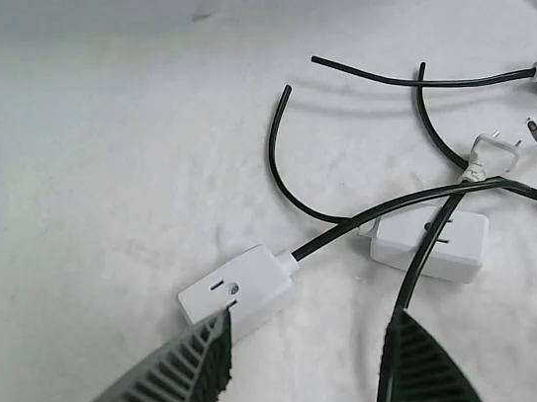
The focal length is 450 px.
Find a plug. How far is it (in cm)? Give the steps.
Pixel: (249, 286)
Edges: (224, 263), (263, 323)
Apparent size = √((263 − 224)² + (323 − 263)²) = 72 px
Real size ≈ 2.9 cm
Depth = focal length × real size / apparent size = 450 × 2.9 / 72 = 18.1 cm
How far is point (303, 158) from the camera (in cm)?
22.8
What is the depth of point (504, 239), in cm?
19.9
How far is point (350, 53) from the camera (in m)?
0.257
